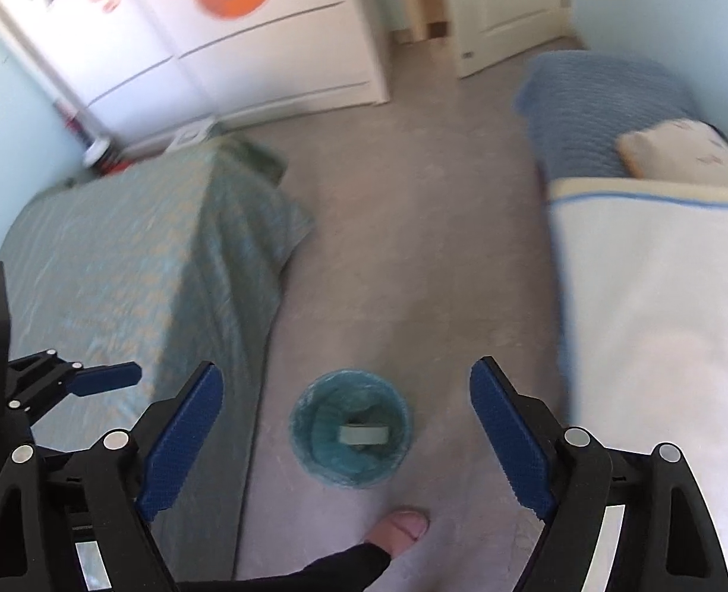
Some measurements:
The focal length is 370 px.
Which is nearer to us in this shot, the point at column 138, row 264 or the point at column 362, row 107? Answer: the point at column 138, row 264
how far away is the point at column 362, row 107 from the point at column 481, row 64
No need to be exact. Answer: 0.6 m
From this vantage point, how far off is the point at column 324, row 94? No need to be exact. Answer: 1.4 m
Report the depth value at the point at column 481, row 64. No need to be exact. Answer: 1.3 m
